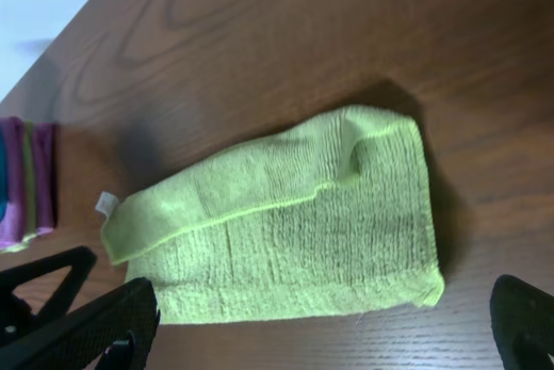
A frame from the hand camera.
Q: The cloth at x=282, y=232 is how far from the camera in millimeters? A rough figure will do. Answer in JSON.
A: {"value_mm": 211}
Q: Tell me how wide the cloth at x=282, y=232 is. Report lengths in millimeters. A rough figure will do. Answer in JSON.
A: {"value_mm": 115}
